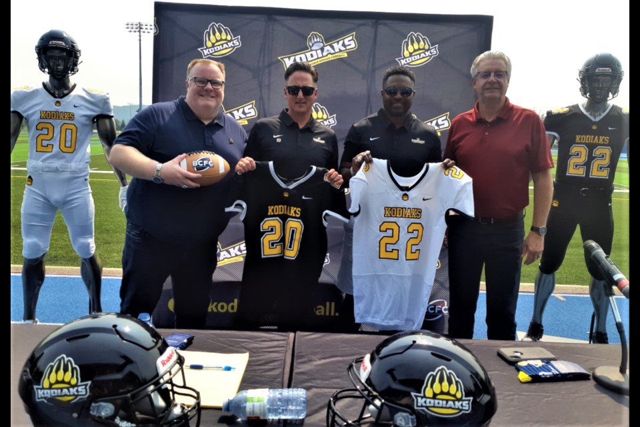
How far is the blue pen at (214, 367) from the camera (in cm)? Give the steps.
Opposite edges: (188, 366), (235, 368)
Real span across the line of sight ≈ 16.9 cm
Span in pixels = √((235 − 188)² + (368 − 366)²) = 47 px
Focal length ≈ 440 px
Distance from the camera = focal length × real span / span in pixels = 440 × 16.9 / 47 = 158.2 cm
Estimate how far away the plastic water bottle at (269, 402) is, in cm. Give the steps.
Opposite edges: (223, 404), (307, 404)
Real span across the line of sight ≈ 25.1 cm
Span in pixels = 307 − 223 = 84 px
Distance from the camera = focal length × real span / span in pixels = 440 × 25.1 / 84 = 131.5 cm
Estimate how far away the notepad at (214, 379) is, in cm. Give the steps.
Opposite edges: (179, 352), (249, 353)
Real span across the line of sight ≈ 24.3 cm
Span in pixels = √((249 − 179)² + (353 − 352)²) = 70 px
Distance from the camera = focal length × real span / span in pixels = 440 × 24.3 / 70 = 152.7 cm
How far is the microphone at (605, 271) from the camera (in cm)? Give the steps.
Opposite edges: (583, 242), (628, 298)
Real span across the line of sight ≈ 27.5 cm
Span in pixels = √((628 − 583)² + (298 − 242)²) = 72 px
Distance from the camera = focal length × real span / span in pixels = 440 × 27.5 / 72 = 168.1 cm
